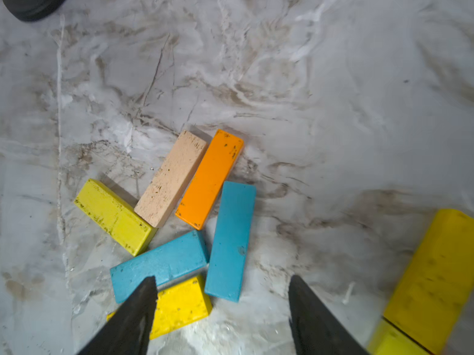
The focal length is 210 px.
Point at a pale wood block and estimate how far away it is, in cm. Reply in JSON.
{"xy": [154, 206], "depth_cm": 19.4}
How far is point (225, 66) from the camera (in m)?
0.226
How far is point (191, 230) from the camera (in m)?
0.198
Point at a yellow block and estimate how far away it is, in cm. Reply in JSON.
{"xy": [111, 213], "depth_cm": 20.1}
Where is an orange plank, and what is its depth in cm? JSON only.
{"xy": [195, 206], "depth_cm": 18.8}
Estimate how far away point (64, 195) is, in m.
0.233
